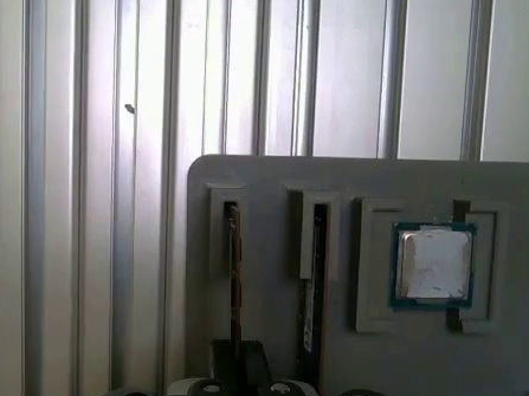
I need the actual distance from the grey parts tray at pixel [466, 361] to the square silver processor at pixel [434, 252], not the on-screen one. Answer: ~59 mm
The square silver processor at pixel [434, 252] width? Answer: ~32 mm
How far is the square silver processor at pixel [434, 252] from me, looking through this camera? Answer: ~195 mm
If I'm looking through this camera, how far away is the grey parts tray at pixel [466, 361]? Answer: ~213 mm
